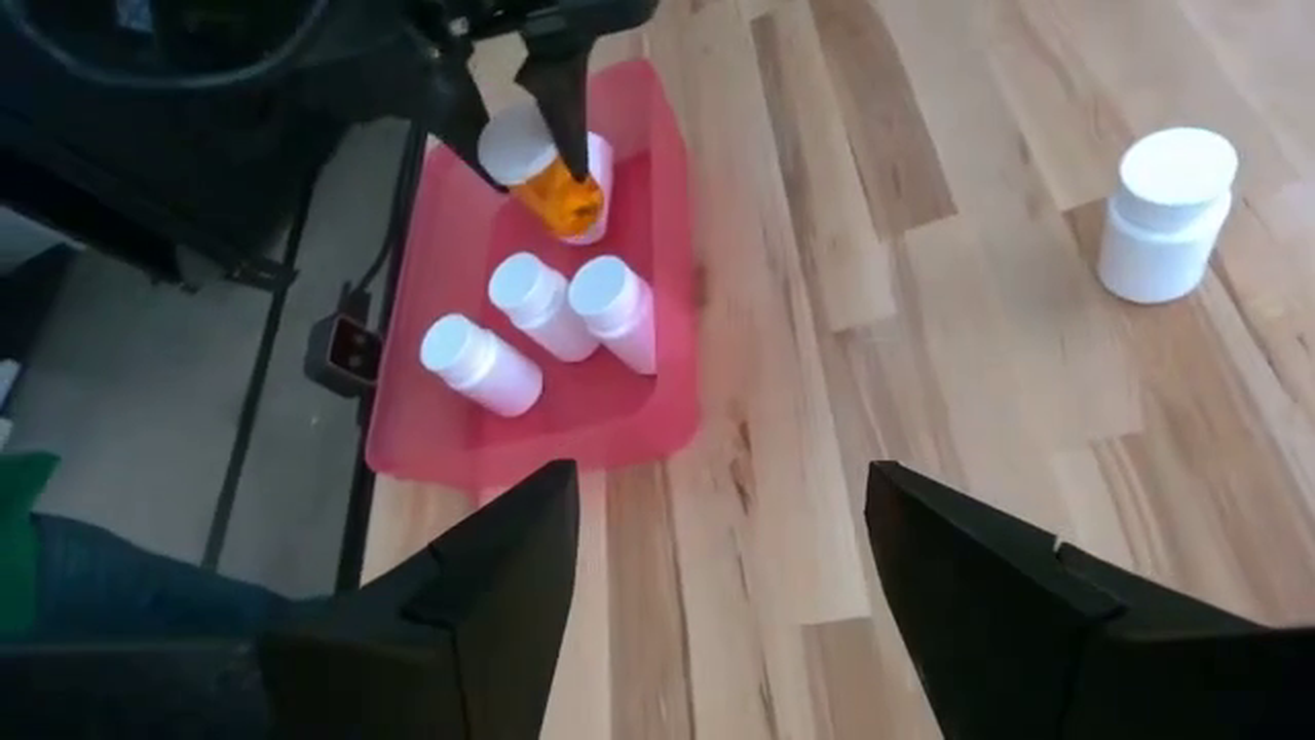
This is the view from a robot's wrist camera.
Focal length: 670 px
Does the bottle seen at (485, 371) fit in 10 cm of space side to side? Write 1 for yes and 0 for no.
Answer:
1
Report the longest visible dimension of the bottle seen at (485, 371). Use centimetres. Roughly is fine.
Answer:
8 cm
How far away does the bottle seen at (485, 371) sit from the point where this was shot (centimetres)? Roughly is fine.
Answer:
38 cm
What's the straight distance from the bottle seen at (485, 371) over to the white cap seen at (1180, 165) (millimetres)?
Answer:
335 mm
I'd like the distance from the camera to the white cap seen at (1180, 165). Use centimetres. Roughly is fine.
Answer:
25 cm
